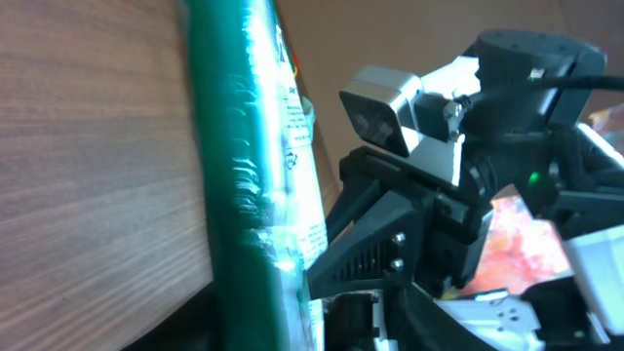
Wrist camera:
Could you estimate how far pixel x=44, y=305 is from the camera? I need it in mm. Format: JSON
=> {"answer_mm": 247}
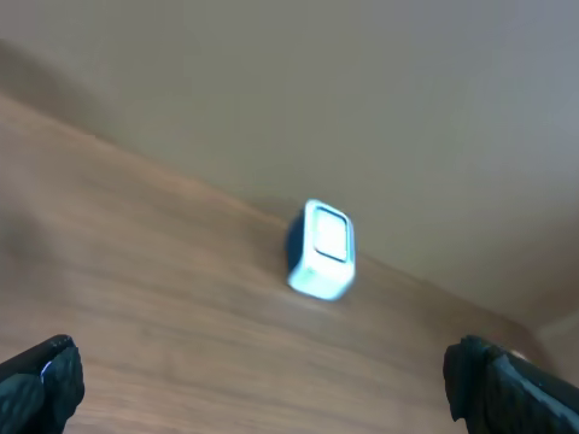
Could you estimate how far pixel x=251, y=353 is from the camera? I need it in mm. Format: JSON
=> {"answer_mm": 453}
